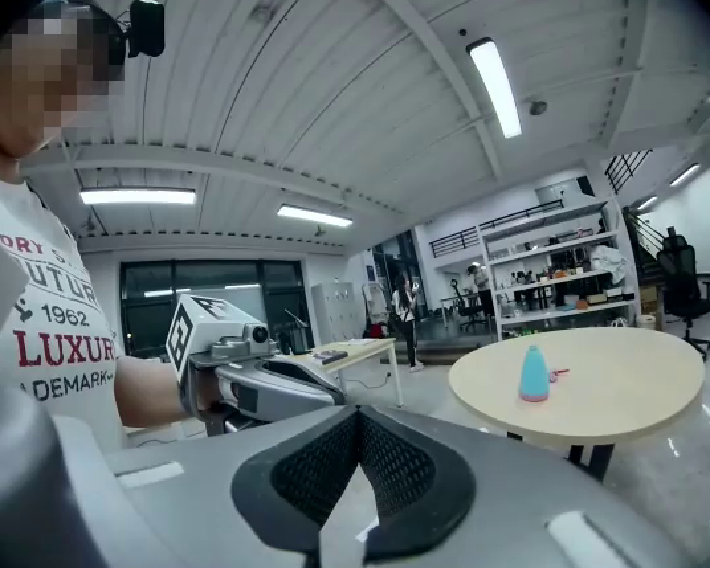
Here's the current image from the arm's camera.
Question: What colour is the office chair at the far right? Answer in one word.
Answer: Black

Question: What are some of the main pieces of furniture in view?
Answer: Tables, shelves, lockers and office chairs

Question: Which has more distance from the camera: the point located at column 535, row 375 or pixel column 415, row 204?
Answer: pixel column 415, row 204

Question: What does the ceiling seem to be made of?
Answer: The ceiling seems to be made of ridged metal sheets.

